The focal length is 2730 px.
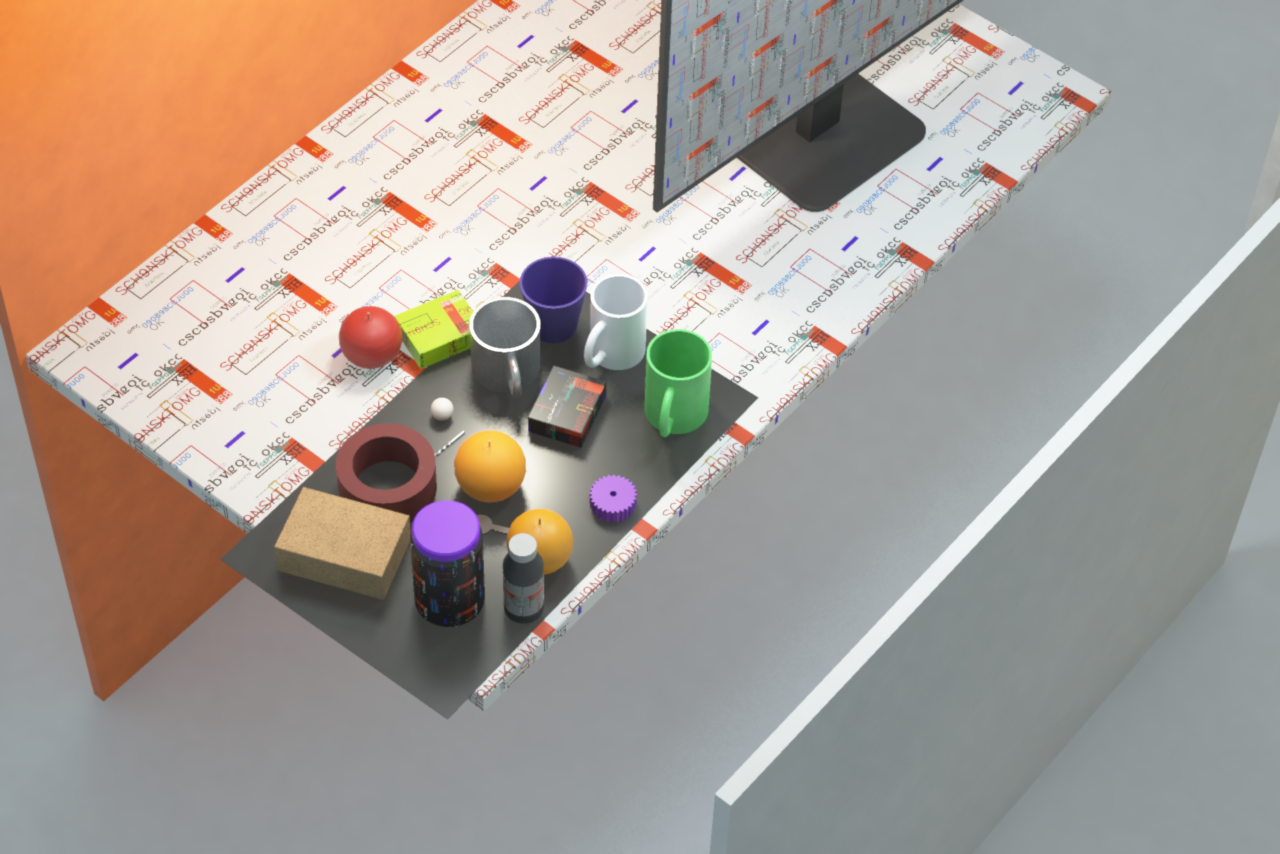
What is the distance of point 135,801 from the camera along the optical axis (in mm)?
3776

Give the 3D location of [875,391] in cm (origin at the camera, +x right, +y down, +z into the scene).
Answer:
(36.6, -5.5, 424.7)

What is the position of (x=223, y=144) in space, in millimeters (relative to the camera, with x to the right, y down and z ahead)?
(-511, -347, 3357)

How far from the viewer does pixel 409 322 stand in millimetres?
3271

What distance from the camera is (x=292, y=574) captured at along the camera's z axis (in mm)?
3079

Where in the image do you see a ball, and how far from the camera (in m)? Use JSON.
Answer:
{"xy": [442, 409], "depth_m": 3.199}

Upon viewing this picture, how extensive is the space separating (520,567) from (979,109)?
990 millimetres

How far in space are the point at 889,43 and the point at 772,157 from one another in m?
0.206

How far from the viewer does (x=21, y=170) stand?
120.72 inches

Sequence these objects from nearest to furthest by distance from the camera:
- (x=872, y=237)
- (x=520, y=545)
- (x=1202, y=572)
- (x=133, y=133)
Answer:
1. (x=520, y=545)
2. (x=133, y=133)
3. (x=872, y=237)
4. (x=1202, y=572)

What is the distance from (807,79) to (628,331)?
412 mm

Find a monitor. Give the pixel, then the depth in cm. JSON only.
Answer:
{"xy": [781, 93], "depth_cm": 333.9}

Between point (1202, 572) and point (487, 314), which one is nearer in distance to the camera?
point (487, 314)

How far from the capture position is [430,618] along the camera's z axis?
303.1 centimetres

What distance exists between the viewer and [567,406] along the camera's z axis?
3.200 meters

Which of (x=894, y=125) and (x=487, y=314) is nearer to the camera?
(x=487, y=314)

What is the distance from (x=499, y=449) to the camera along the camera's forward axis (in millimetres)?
3101

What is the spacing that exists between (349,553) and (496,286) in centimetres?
46.1

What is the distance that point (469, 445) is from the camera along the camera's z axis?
3109mm
